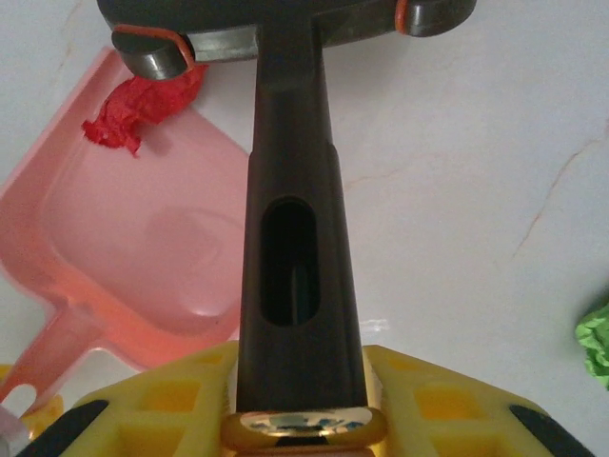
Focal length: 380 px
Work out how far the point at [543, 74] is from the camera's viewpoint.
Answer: 0.190 metres
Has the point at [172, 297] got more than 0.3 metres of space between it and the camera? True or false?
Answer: false
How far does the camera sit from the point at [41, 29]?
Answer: 0.191 metres
